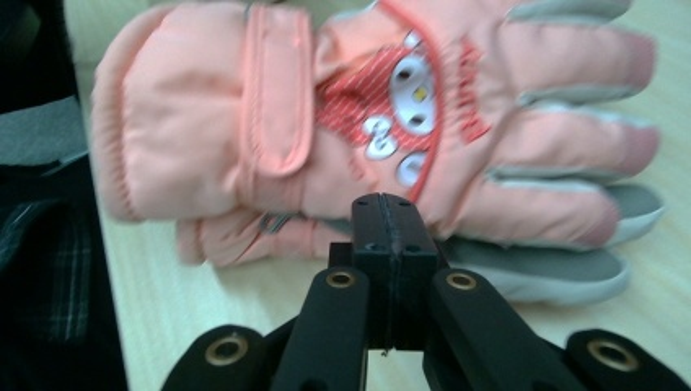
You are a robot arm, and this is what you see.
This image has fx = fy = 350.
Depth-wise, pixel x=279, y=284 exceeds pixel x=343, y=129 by 4.1 cm.
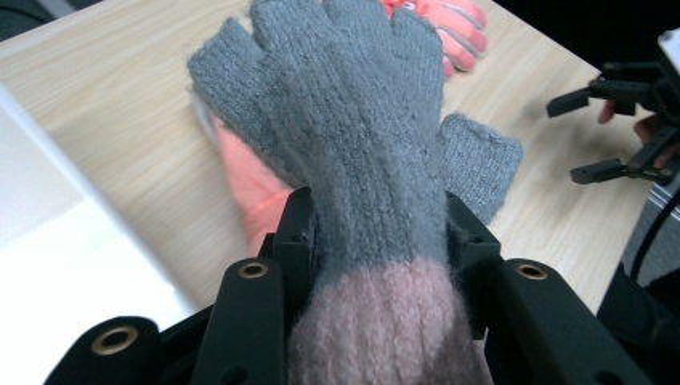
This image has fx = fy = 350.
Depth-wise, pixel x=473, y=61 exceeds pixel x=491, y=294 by 34.7 cm.
